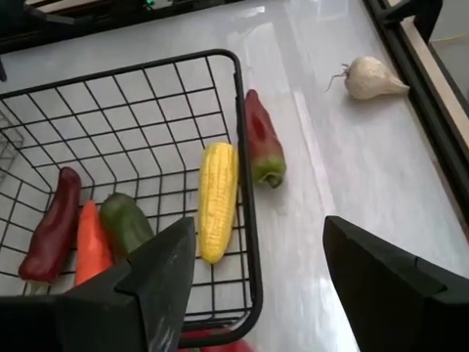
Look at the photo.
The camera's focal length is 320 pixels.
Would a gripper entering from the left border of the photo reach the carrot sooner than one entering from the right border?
yes
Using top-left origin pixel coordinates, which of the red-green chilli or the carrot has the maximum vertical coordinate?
the carrot
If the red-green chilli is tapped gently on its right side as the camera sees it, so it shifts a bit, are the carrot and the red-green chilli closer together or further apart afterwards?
closer together
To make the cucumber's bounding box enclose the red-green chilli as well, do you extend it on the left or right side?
right
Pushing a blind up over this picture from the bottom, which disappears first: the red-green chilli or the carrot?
the carrot
